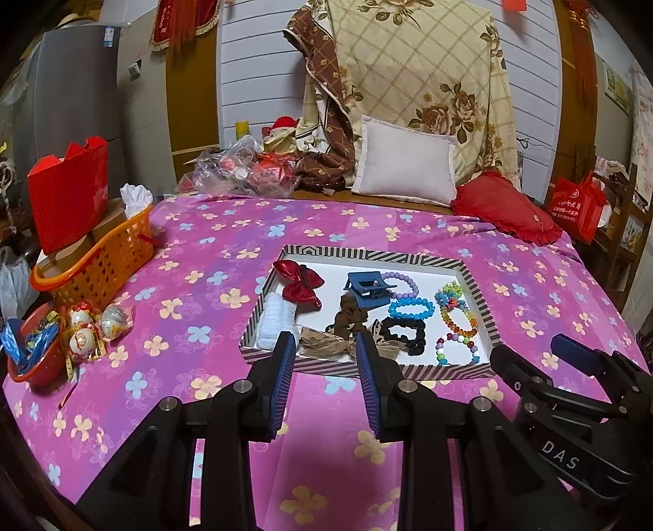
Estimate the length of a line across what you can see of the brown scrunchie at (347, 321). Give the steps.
Physical size ≈ 3.8 cm
Edges: (337, 313), (364, 325)
Apparent size = √((364 - 337)² + (325 - 313)²) = 30 px
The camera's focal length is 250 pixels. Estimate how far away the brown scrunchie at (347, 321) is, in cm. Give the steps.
Distance = focal length × physical size / apparent size = 250 × 3.8 / 30 = 31.7 cm
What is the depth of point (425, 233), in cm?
52.2
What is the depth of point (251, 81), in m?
0.89
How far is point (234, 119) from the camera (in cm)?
100.2
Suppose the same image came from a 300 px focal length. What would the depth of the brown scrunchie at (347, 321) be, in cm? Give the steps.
Distance = focal length × physical size / apparent size = 300 × 3.8 / 30 = 38.0 cm
